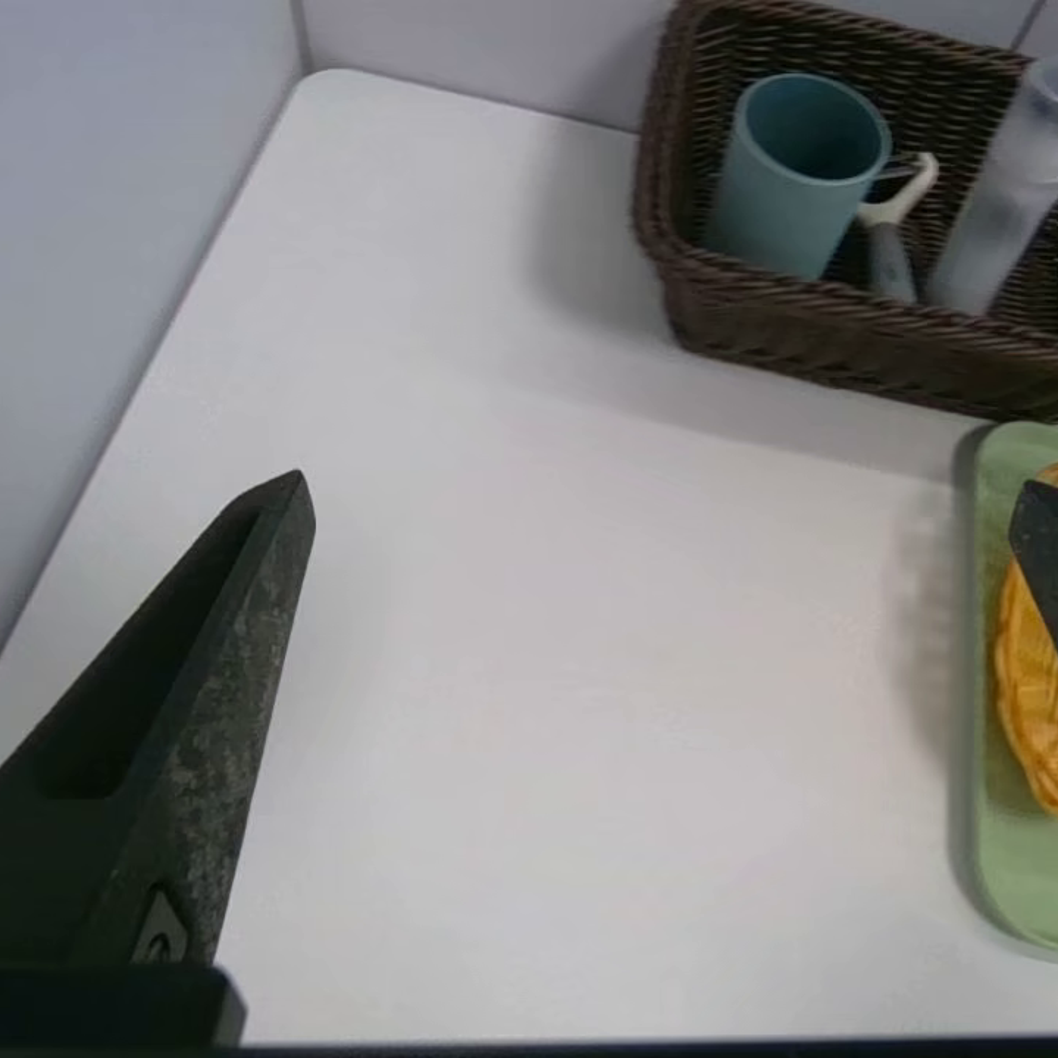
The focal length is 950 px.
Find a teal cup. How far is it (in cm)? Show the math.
Pixel: (810, 137)
Edges: (725, 155), (866, 191)
Apparent span = sqrt((866 - 725)**2 + (191 - 155)**2) = 146 px
True span ~ 6.6 cm
Distance = focal length * true span / apparent span = 950 * 6.6 / 146 = 42.9 cm
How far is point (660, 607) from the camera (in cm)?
44.7
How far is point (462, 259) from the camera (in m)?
0.535
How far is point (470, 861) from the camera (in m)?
0.384
